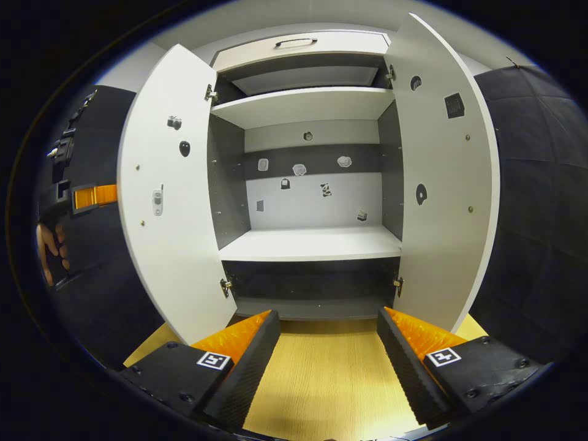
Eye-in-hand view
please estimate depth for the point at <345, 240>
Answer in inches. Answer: 19.7
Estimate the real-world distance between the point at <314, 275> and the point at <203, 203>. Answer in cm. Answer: 45.1
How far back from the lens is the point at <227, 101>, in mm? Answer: 501
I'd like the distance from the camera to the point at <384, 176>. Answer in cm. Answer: 56.0
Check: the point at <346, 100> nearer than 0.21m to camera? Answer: Nope.
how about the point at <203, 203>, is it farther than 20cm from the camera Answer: Yep.
